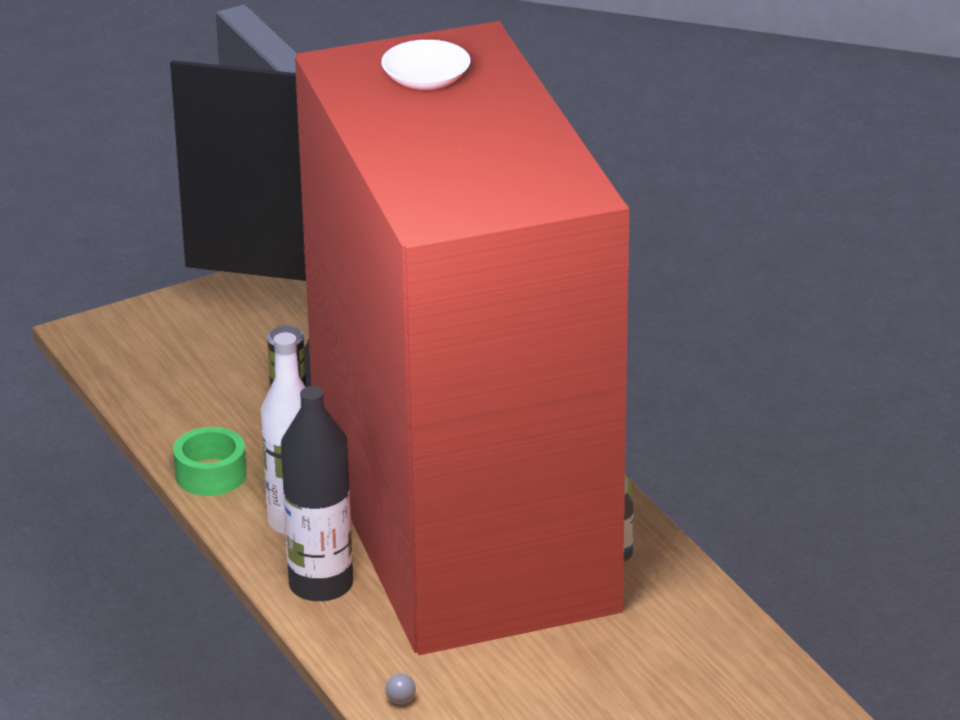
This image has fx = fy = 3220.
camera proximity the ball @ (400, 688) vs pixel (499, 18):
the ball @ (400, 688)
3D distance between the bowl @ (425, 64) and the bottle @ (317, 502):
0.60 meters
real distance the ball @ (400, 688) to pixel (460, 90):
0.78 meters
pixel (302, 49) vs the bottle @ (317, 502) farther:
pixel (302, 49)
sensor-to-bowl @ (425, 64) distance:
4.25 meters
pixel (590, 163) observed depth:
4.04 meters
camera range to pixel (306, 126):
4.29 meters
